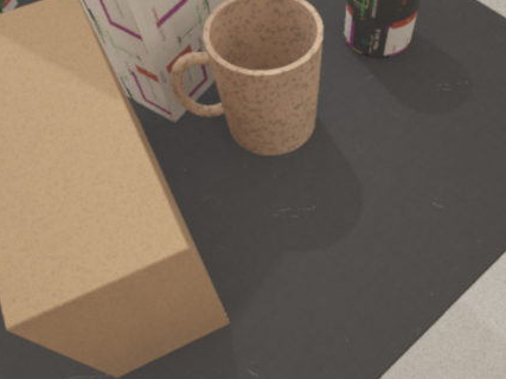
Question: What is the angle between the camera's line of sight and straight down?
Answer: 32 degrees.

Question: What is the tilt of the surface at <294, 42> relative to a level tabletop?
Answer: 88 degrees.

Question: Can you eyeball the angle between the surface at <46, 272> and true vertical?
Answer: 90 degrees.

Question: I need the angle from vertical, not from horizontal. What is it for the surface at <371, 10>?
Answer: 0 degrees.

